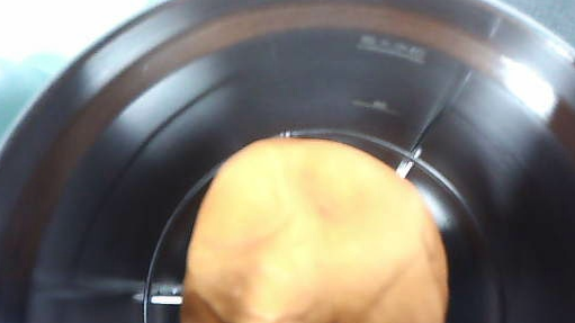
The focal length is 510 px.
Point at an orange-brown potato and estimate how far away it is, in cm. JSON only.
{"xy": [316, 297], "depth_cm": 7.6}
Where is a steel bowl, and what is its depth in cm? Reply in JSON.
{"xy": [34, 150], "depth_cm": 10.7}
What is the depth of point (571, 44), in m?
0.252
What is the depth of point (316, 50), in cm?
11.9
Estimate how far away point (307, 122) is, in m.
0.138
